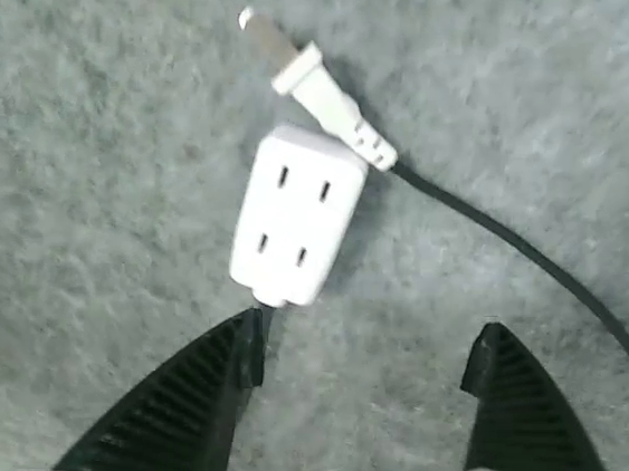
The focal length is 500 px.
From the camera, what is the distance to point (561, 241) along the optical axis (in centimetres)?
15.5

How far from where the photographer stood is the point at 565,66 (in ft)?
0.44

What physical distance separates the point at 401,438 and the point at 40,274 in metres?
0.16

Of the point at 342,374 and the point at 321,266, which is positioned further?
the point at 342,374

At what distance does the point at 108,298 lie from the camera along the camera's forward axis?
0.637 ft

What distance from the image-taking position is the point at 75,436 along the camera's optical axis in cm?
23.5

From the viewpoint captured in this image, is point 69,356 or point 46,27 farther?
point 69,356

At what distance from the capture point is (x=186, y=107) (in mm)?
157

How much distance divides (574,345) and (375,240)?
0.08m

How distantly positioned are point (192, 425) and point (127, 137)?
0.11 meters

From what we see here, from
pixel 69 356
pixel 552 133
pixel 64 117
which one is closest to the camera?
pixel 552 133

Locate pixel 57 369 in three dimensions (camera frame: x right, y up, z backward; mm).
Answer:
(-111, -58, -216)

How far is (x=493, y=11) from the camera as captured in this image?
0.13 meters

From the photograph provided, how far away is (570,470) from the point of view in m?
0.08

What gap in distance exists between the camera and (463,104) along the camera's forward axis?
0.14m

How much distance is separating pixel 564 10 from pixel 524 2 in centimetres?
1.0

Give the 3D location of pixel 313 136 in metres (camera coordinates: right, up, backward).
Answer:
(0.000, 0.028, -0.145)

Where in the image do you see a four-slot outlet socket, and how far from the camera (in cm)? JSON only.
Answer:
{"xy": [298, 217], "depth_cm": 14.7}
